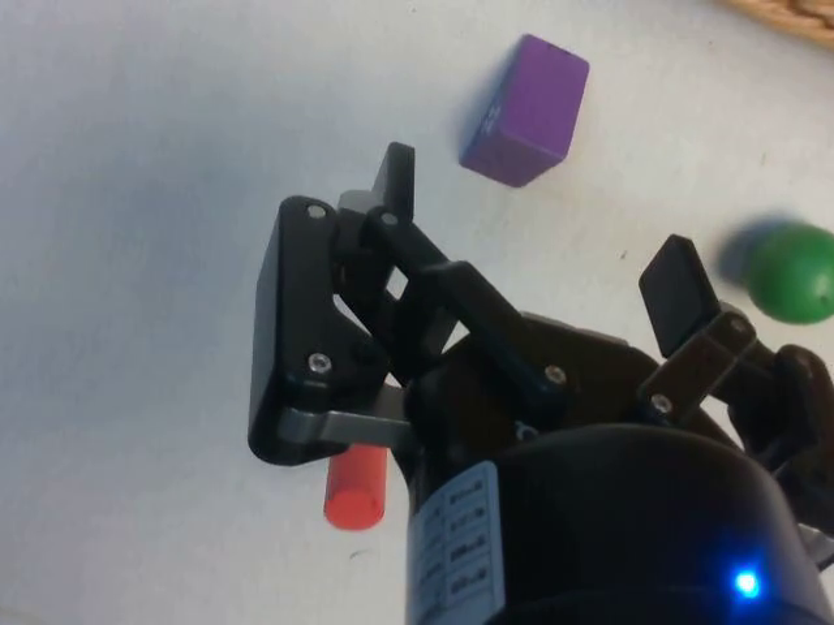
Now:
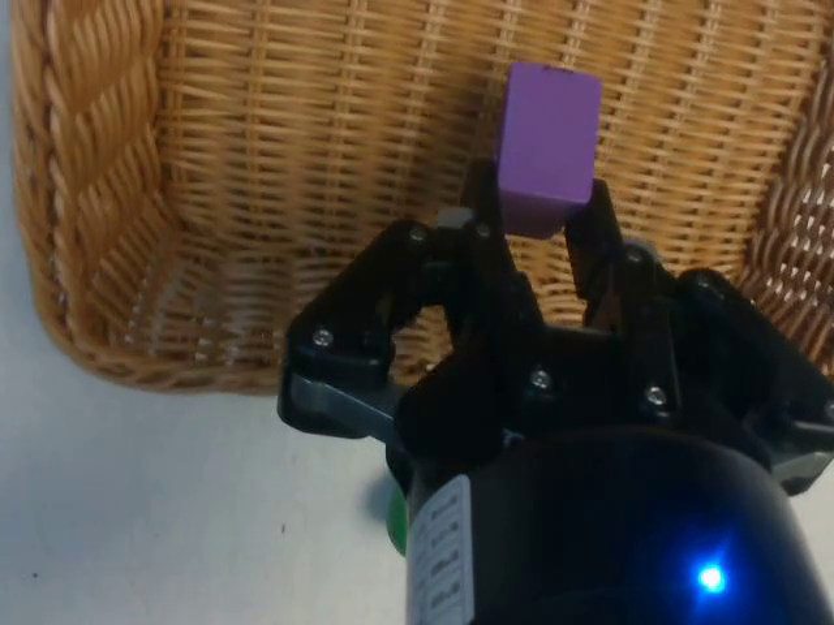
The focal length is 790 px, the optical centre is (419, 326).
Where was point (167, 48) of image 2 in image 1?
out of view
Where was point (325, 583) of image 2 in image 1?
[633, 326]
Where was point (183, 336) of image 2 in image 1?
out of view
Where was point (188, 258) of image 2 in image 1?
out of view
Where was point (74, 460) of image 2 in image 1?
[470, 102]
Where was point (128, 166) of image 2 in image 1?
out of view
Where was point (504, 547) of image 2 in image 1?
on the gripper
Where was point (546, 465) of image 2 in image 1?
on the gripper
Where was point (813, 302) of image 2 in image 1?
out of view
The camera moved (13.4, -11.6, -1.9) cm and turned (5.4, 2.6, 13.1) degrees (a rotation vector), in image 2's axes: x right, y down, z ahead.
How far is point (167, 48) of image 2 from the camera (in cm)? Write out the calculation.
In image 1: out of view, so can't triangulate
Estimated depth ≈ 24.8 cm
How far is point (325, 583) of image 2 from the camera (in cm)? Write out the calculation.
In image 1: (633, 326)
Lens distortion: small
Corrected for the turn = (633, 326) rotated by (-5.4, -2.6, -13.1) degrees = (598, 356)
Shift in x = 598 - 325 = 273 px
Pixels from centre = 598 - 419 = 179 px
Depth = (focal length × move right - pixels from centre × move ahead) / shift = (790 × 13.4 - 179 × (-1.9)) / 273 = (10586 - (-340.1)) / 273 = 10926.1 / 273 = 40.0 cm
